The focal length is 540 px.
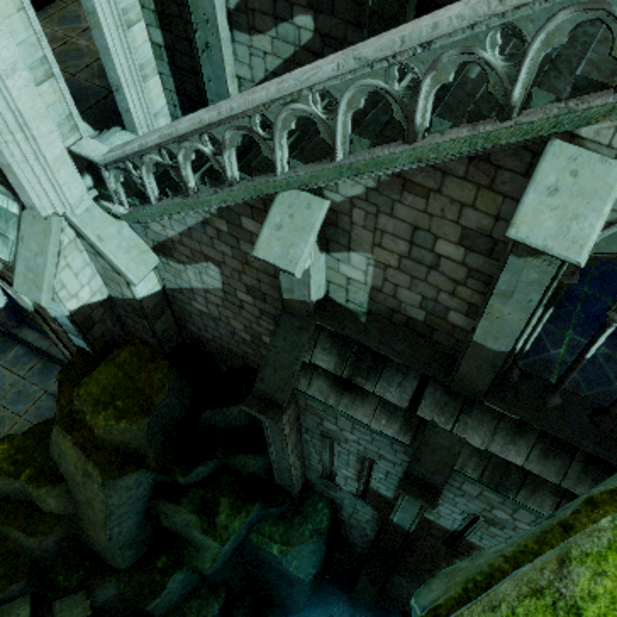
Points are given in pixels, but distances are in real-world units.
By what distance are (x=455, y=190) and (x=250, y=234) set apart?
4026 mm

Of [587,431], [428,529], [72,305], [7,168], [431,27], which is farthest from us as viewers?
[428,529]

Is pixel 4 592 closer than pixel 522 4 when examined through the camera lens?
No

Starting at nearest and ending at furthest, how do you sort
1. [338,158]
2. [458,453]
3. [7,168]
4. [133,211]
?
[338,158]
[458,453]
[7,168]
[133,211]

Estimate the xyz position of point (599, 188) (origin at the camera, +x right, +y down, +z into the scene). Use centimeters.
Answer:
(263, -108, 461)

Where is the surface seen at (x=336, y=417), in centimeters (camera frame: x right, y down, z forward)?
(60, 212, 1047)

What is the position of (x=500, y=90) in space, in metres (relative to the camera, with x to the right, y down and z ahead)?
(1.79, -2.01, 4.84)

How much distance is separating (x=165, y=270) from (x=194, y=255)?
1521mm

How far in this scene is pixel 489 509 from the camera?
9945 millimetres

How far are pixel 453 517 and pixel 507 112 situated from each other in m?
9.11

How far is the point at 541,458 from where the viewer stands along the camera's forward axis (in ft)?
26.8

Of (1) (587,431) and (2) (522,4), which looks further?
(1) (587,431)

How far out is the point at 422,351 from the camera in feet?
28.3

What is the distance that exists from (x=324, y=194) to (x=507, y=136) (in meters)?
2.90

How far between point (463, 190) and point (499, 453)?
460cm

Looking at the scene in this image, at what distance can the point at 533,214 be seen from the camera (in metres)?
4.80

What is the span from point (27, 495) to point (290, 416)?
6.52 metres

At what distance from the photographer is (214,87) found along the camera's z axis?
1040 centimetres

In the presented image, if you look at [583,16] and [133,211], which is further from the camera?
[133,211]

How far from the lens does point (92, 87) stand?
1418cm

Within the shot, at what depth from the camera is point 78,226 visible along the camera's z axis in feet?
34.9

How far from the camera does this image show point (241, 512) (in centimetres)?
1358

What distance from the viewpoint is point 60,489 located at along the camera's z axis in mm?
12309
